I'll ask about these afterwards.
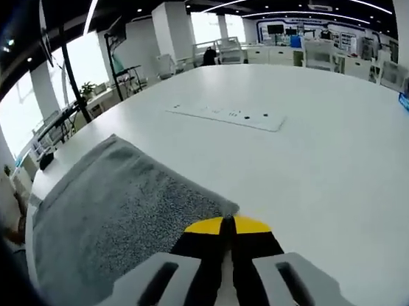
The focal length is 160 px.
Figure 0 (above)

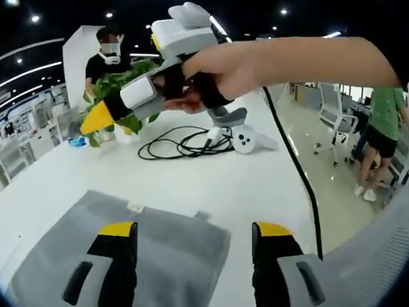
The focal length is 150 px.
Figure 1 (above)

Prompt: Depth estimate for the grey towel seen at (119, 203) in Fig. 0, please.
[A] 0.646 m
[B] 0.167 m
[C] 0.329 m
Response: [B]

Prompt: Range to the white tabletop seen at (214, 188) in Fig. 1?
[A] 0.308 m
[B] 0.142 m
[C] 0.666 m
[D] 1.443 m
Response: [A]

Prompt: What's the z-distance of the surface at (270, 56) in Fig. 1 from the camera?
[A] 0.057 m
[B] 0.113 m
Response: [B]

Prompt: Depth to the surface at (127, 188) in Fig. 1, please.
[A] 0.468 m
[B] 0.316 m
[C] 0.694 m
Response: [B]

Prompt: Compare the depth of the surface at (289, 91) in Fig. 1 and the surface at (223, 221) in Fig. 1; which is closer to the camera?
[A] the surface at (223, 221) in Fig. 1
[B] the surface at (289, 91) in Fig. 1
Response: [A]

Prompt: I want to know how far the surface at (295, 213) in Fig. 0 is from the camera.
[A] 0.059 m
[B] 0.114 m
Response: [B]

